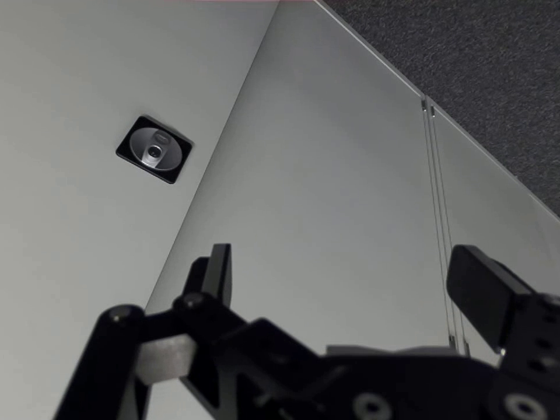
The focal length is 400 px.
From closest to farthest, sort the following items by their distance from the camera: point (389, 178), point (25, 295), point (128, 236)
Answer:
point (25, 295) → point (128, 236) → point (389, 178)

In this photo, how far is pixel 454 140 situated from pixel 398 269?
0.836 metres

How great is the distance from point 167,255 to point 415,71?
127.2 cm

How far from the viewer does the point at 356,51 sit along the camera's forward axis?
1336 millimetres

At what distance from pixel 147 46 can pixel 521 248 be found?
51.94 inches

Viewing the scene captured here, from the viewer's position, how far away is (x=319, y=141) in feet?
3.007

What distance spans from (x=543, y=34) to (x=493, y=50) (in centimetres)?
14.0

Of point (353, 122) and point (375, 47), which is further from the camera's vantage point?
point (375, 47)

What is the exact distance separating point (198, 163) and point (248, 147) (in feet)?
0.542

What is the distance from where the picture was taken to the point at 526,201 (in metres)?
1.694

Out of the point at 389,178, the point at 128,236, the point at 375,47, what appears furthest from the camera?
the point at 375,47

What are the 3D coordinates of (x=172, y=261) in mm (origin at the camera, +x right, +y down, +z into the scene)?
(-147, 70, 537)

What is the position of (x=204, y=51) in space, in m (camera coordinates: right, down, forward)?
(-0.147, -0.308, 0.767)

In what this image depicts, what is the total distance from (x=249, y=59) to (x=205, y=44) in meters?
0.123

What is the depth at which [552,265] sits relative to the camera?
1.498m

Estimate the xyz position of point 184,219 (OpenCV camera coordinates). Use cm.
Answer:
(-14.2, 1.4, 58.5)

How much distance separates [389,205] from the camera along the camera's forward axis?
0.967m

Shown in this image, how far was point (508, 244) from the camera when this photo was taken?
4.345ft

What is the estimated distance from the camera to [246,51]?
0.870 meters

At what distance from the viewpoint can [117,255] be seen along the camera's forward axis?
463 millimetres

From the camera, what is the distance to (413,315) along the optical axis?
0.820 meters

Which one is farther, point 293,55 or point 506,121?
point 506,121

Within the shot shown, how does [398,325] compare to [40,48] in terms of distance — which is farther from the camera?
[398,325]
